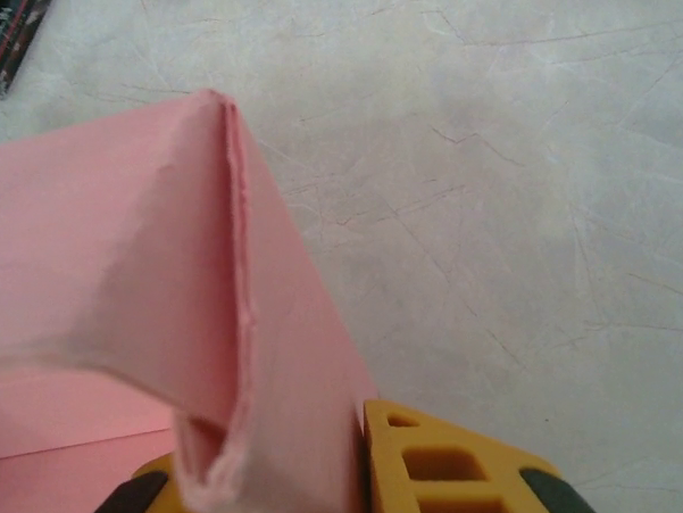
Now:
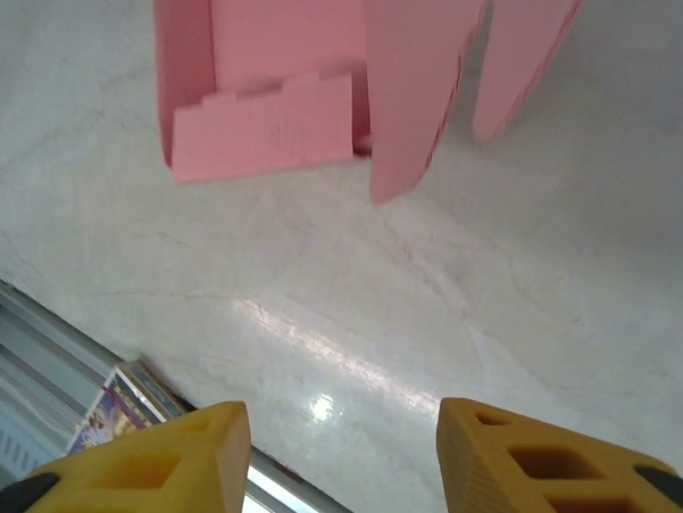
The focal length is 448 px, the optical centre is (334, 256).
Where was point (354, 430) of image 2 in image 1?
out of view
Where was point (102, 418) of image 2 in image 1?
out of view
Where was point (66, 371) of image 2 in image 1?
out of view
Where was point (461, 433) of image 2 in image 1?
on the gripper
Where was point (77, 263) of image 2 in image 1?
out of view
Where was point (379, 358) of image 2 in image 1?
out of view
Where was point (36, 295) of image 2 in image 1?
out of view
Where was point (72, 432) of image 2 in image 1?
out of view
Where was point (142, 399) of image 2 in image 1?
out of view
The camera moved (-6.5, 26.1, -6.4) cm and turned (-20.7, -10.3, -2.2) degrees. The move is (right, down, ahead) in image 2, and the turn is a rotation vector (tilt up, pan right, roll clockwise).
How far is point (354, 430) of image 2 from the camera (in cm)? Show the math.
Match in image 1: out of view, so can't triangulate
Depth ≈ 24.4 cm
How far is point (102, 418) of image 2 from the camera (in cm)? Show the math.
Match in image 1: out of view, so can't triangulate
Depth ≈ 28.8 cm
